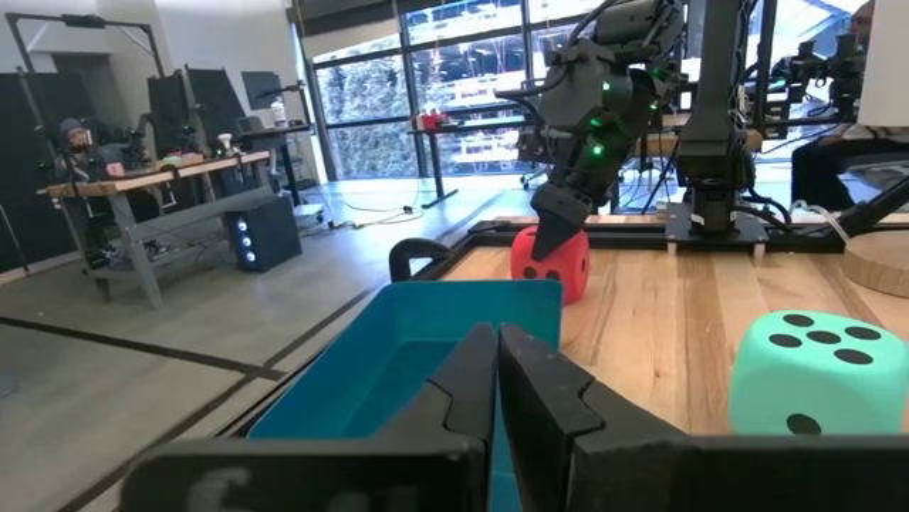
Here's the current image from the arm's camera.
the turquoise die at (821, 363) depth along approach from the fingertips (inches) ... 5
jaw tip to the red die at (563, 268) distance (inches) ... 17
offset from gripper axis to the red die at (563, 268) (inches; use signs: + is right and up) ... 4, -5
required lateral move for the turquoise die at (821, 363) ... right
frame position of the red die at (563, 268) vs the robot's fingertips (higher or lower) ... higher
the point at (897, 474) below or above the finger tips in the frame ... below
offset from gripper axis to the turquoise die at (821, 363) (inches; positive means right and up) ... 8, -4
